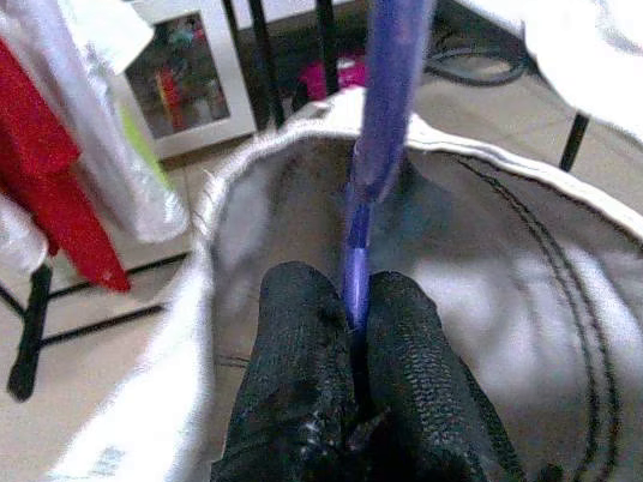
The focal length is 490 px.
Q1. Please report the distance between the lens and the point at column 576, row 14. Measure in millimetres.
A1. 208 millimetres

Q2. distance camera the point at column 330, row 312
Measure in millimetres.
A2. 73 millimetres

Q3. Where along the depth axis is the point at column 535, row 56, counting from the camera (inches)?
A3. 8.4 inches

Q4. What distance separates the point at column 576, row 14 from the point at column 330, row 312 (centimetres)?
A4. 20.2 centimetres

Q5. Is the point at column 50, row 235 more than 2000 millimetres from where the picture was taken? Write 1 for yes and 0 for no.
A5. 0

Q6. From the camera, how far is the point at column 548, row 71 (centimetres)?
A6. 20.4 centimetres

